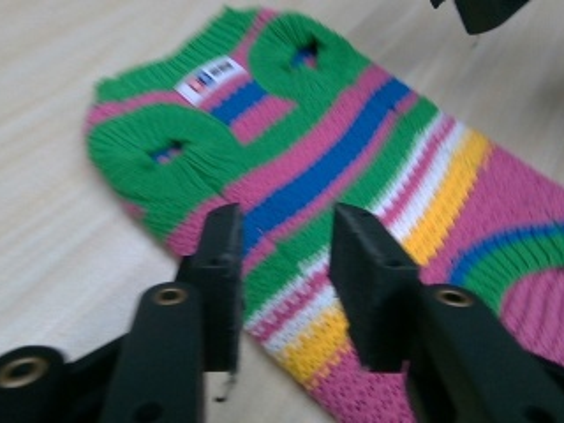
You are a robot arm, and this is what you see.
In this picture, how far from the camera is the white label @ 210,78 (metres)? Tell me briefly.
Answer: It's about 0.204 m away.
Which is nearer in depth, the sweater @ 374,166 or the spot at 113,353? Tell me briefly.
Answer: That would be the spot at 113,353.
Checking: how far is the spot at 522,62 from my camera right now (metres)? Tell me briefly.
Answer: Around 0.272 m.
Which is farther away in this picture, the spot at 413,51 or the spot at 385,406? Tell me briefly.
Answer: The spot at 413,51 is farther.
